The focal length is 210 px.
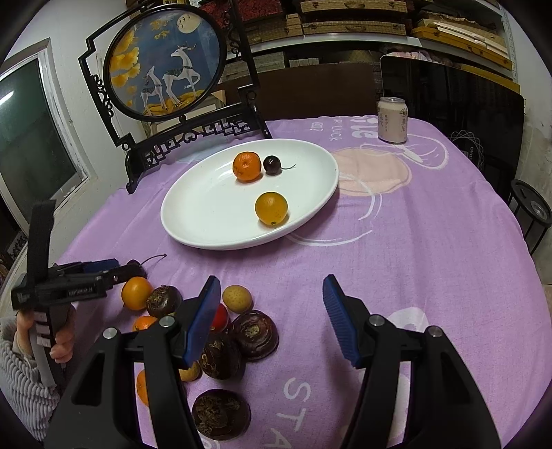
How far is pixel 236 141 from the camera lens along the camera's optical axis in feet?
1.661

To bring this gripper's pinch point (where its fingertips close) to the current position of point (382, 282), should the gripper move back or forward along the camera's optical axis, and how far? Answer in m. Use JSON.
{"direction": "forward", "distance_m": 0.040}

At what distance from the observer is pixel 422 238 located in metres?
0.188

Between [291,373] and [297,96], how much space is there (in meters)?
1.157

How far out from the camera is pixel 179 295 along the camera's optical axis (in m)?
0.193

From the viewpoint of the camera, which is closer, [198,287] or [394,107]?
[198,287]

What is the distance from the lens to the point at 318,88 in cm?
90.6

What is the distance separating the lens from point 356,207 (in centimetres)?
24.5

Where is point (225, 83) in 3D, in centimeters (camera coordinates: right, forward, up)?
(-27.5, 100.1, 81.6)

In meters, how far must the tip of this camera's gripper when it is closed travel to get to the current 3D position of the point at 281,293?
0.064

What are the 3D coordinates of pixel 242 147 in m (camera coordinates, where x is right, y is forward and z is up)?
(-0.058, 0.380, 0.146)

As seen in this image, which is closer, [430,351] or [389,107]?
[430,351]

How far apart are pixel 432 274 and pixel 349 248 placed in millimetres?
92

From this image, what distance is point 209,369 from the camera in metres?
0.123

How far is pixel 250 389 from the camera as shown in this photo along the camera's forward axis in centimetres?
12.7

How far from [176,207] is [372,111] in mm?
1041

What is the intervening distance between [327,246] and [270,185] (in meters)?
0.137

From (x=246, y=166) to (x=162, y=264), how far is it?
0.599 ft

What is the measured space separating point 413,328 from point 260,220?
0.201 meters

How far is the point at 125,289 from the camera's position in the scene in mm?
181

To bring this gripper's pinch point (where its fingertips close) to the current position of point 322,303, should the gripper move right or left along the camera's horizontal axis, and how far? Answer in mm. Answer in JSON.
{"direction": "right", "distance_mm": 41}

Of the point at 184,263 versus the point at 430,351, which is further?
the point at 184,263

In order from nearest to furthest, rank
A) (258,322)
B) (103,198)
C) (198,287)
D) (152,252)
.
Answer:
(258,322) < (198,287) < (152,252) < (103,198)

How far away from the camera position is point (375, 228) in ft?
0.706

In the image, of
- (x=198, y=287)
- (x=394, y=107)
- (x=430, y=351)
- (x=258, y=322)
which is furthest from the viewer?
(x=394, y=107)

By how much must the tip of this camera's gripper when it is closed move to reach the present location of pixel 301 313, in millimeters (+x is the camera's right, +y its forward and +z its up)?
(23, 39, -38)

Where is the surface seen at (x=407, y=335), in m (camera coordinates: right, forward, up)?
(0.056, 0.067, -0.046)
